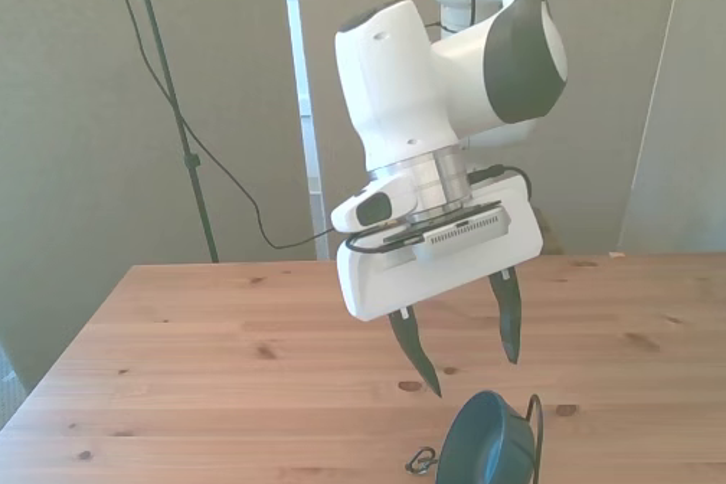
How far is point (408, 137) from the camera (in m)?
0.476
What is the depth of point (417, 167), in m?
0.478
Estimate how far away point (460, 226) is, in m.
0.525
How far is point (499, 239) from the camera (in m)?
0.534
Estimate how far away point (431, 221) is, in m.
0.501
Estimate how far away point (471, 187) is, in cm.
53.5
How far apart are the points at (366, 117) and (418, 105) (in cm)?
4.5
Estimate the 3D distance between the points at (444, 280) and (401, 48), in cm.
20.2
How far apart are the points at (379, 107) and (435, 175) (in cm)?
7.3
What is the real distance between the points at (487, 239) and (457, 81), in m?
0.146
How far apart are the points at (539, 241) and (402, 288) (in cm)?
14.5
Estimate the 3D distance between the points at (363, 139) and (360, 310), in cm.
15.2
